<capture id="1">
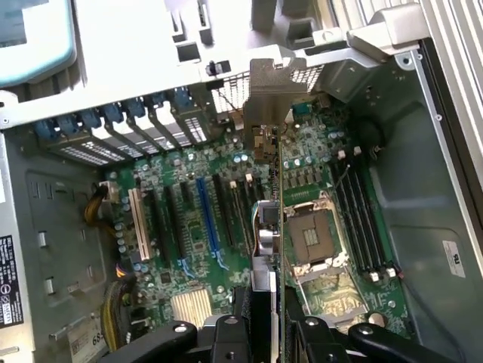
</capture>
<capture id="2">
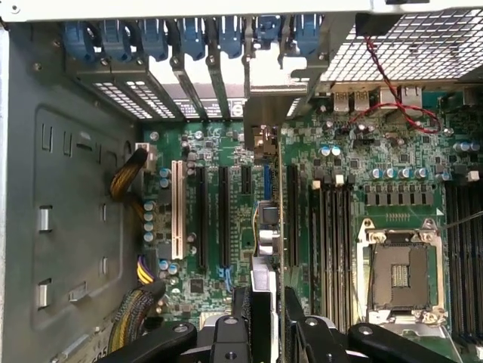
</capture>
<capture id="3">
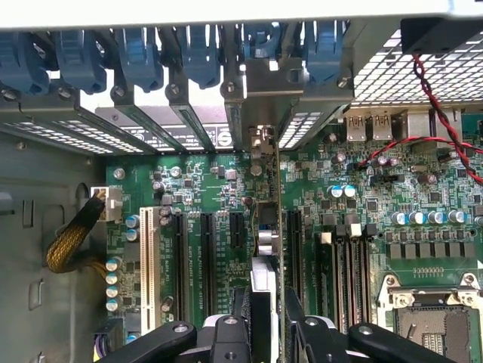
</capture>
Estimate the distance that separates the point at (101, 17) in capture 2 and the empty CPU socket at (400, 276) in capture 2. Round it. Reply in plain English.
Best guess: 29 centimetres.
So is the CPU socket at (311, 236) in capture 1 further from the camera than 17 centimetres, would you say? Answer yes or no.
Yes.
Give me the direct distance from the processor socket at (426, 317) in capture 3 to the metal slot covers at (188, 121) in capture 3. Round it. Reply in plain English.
About 21 centimetres.
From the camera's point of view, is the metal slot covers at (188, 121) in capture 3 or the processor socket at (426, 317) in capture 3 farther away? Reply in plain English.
The processor socket lies farther out.
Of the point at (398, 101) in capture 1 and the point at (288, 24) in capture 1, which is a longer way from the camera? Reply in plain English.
It would be the point at (288, 24) in capture 1.
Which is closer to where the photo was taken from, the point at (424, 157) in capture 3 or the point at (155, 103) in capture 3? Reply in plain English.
Looks like the point at (155, 103) in capture 3.
